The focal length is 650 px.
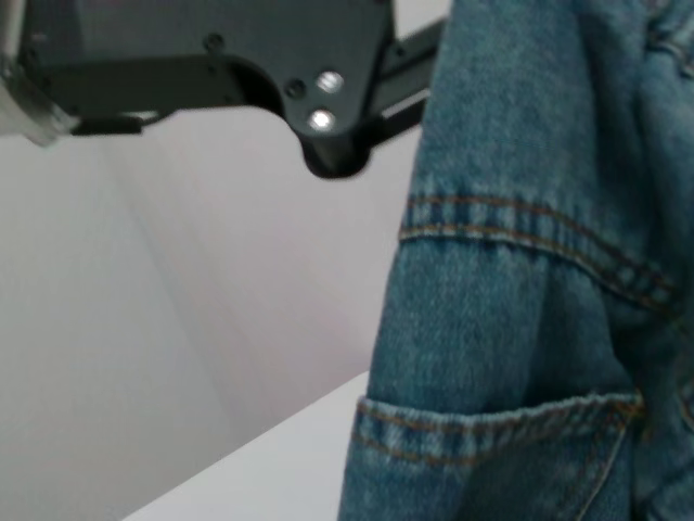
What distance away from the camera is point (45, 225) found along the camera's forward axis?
1033 mm

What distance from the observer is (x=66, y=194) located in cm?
104.7

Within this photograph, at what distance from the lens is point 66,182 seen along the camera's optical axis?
1.046 metres

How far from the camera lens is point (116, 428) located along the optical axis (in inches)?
43.16

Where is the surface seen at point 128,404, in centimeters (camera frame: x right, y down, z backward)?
(-37.7, 23.9, -110.7)

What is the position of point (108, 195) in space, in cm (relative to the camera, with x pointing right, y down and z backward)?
(-39.9, -10.7, -107.6)

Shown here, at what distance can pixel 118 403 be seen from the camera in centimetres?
109.8

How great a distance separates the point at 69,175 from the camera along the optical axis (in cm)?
104.7

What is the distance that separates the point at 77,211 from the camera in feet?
3.460

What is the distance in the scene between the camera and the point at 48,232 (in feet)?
3.396

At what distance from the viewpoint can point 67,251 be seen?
105.0 centimetres
